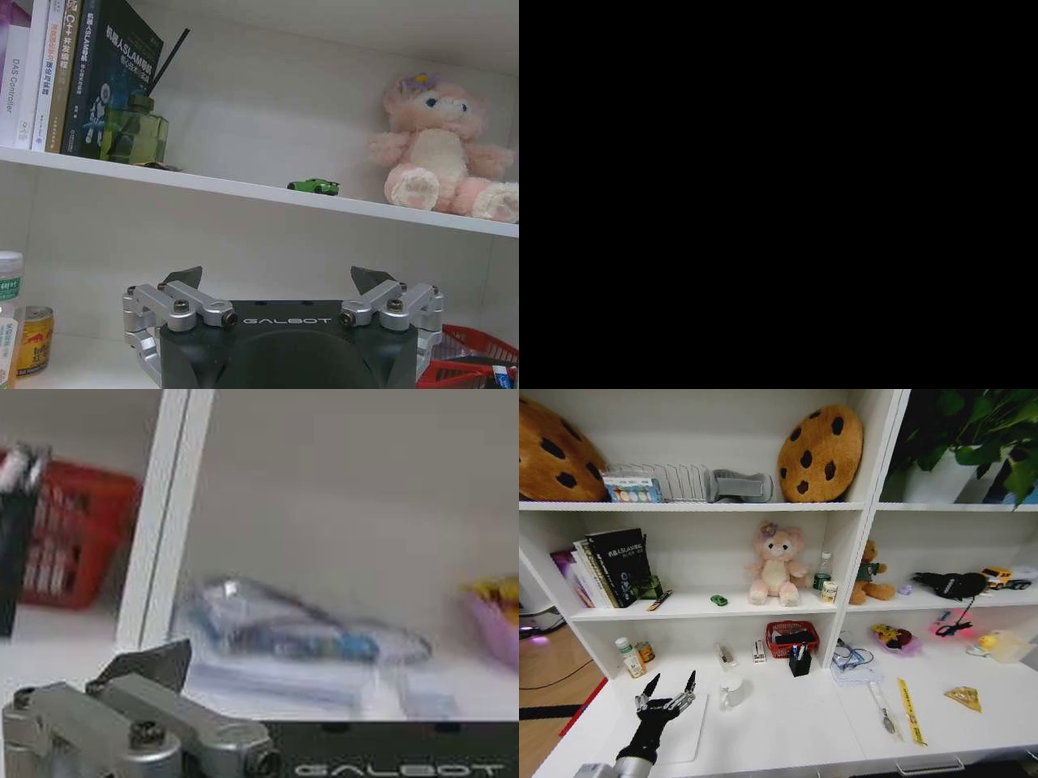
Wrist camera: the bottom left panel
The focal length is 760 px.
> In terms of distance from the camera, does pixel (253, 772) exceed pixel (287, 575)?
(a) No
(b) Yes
a
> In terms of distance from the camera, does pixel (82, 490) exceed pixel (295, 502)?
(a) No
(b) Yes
a
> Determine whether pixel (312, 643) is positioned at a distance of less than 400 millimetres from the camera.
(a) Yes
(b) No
b
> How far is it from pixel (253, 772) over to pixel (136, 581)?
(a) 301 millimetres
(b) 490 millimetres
b
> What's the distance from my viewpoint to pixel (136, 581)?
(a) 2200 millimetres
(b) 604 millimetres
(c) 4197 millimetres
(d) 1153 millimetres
b
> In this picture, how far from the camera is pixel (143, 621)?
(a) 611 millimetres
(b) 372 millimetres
a
